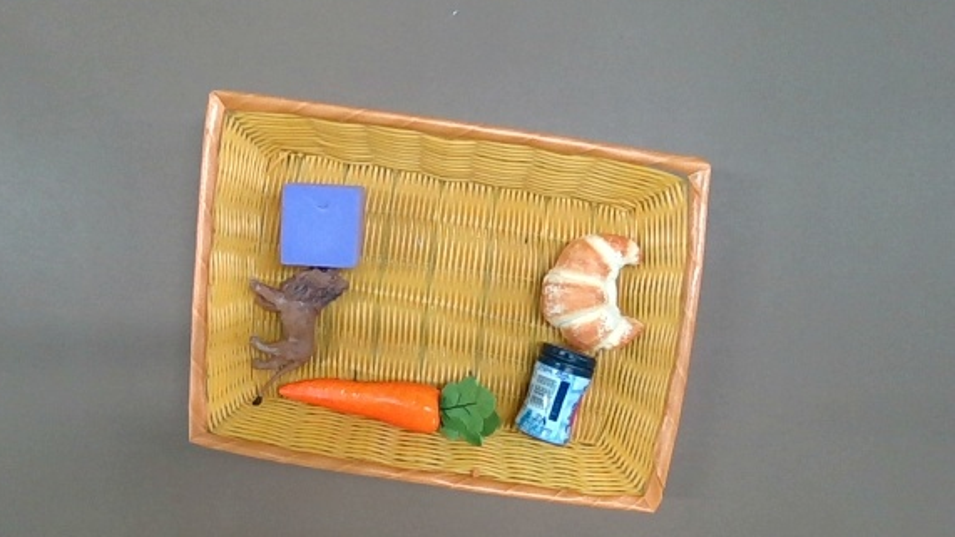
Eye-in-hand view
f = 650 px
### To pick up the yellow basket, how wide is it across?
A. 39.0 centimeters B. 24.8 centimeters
A

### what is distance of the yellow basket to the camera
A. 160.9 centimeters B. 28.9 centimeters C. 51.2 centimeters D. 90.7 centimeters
C

